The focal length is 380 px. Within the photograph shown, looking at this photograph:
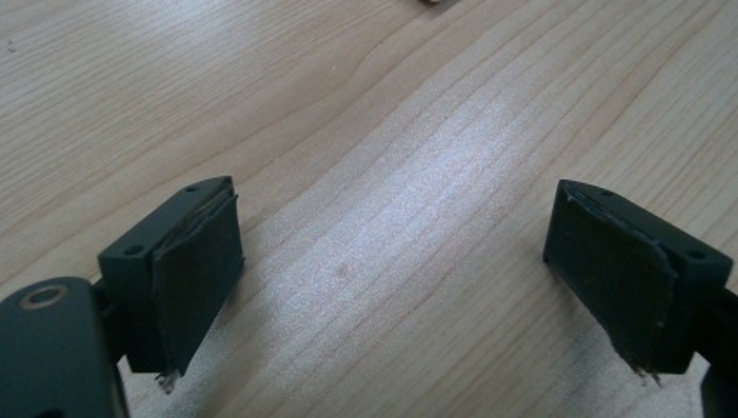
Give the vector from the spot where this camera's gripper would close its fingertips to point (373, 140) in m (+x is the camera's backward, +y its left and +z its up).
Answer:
(-0.007, 0.009, 0.024)

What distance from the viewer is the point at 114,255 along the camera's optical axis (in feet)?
0.198

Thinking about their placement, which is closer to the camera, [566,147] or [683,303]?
[683,303]

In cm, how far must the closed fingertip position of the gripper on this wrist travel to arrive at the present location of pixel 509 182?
3.4

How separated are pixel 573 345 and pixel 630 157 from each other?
64mm

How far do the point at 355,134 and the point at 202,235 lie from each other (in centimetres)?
6.0

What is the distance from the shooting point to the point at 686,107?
0.127 metres

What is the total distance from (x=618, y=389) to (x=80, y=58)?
191 mm

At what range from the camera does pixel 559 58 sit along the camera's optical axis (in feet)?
0.441

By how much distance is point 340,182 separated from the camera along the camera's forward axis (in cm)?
11.2

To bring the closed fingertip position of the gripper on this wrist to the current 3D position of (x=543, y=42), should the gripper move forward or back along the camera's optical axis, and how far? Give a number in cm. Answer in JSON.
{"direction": "forward", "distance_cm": 2.6}

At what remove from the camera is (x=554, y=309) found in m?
0.099

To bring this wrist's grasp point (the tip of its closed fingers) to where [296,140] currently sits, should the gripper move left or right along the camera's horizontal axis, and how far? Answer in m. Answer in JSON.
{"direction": "left", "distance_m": 0.032}

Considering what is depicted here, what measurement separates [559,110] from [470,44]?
3.9 cm

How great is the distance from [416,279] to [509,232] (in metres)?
0.030

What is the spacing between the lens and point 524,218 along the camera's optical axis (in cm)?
10.9

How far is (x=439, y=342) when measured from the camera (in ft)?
0.311

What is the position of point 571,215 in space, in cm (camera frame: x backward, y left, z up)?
(-8.7, -4.7, -0.1)

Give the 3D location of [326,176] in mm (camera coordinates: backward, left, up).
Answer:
(-113, 13, 10)

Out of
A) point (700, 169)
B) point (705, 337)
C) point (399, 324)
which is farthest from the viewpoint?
point (700, 169)

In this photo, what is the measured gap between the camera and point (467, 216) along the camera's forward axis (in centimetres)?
10.9

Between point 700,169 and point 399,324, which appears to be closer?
point 399,324

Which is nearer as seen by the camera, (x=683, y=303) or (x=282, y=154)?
(x=683, y=303)

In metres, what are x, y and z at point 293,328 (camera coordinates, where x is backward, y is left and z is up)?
(-0.095, 0.019, -0.030)

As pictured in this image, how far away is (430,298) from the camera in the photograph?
0.099 metres

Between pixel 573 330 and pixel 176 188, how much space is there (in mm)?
116

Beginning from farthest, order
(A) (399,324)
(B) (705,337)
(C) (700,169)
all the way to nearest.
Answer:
(C) (700,169) → (A) (399,324) → (B) (705,337)
